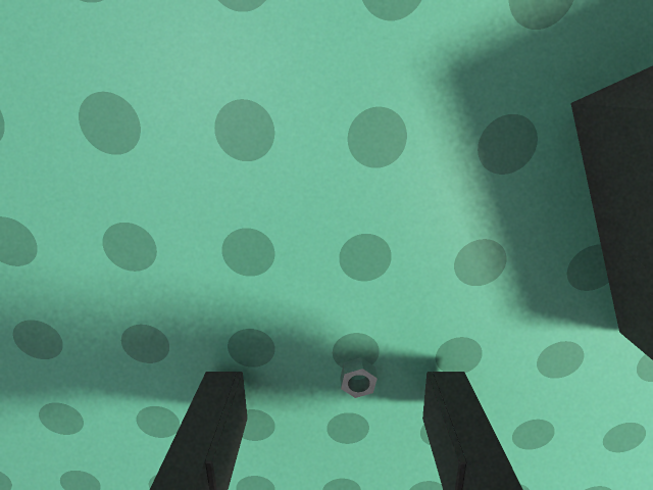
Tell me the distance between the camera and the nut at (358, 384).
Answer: Around 153mm
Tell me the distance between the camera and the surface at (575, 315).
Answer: Around 144mm
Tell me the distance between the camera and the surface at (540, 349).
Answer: Around 150mm
